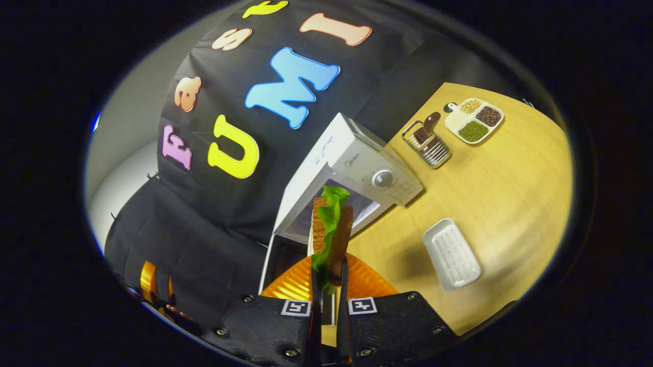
### For my depth test, please say which of the dark handle at pixel (427, 139) and the sandwich at pixel (331, 234) is the farther object.
The dark handle, I'd say.

### Find the real distance, not the image one, between the dial at pixel (382, 178) and pixel (372, 300).
Roughly 30.1 centimetres in a straight line.

### How distant is the sandwich at pixel (331, 234) from the white microwave oven at pixel (352, 163)?
Approximately 22.4 centimetres.

### Give the depth of pixel (384, 111) relative to the camera.
About 54.8 centimetres.

### What's the depth to the white microwave oven at pixel (352, 163)?
I'd say 31.2 centimetres.

### Range to pixel (372, 300)?
Maybe 6.0 centimetres.

### Tell me the distance between the camera and the dial at pixel (382, 178).
Close to 33.2 centimetres.

### Between pixel (257, 288) and pixel (429, 208), which is nearer the lens?
Closer: pixel (429, 208)

